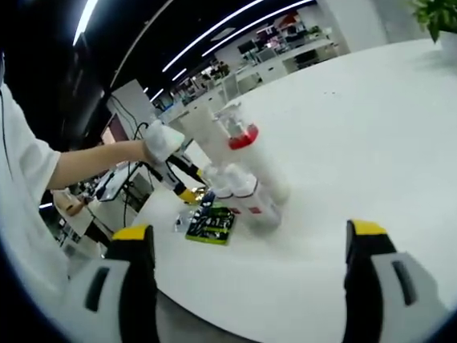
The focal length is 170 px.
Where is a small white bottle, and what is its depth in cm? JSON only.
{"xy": [248, 191], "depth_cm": 19.1}
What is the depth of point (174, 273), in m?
0.23
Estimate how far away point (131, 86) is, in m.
3.65
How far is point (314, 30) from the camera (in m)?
3.92
